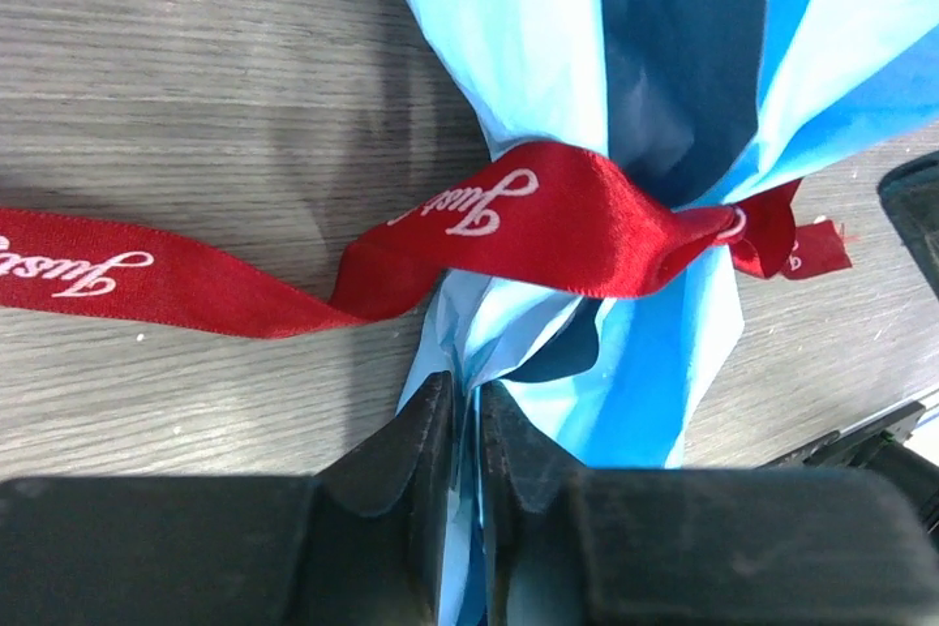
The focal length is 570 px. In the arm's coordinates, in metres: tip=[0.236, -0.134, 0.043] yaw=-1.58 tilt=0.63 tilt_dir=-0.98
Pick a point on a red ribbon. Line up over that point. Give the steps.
Red ribbon: at (547, 222)
Where the gripper would land: (423, 345)
Error right in the picture ≈ 0.002 m
Error up in the picture ≈ 0.054 m
Picture right, in the arm's axes = (cos(yaw), sin(yaw)) = (cos(-1.58), sin(-1.58)) = (-0.009, -1.000)
Picture up, in the arm's axes = (-sin(yaw), cos(yaw)) = (1.000, -0.009)
Move = error right × picture right + error up × picture up = 0.002 × (-0.009, -1.000) + 0.054 × (1.000, -0.009) = (0.054, -0.002) m
Target = tip + move = (0.236, -0.134) + (0.054, -0.002) = (0.290, -0.136) m
Length of the move = √(0.054² + (-0.002)²) = 0.054 m
Already lined up (within 0.02 m)? 0.054 ≥ 0.02, so no
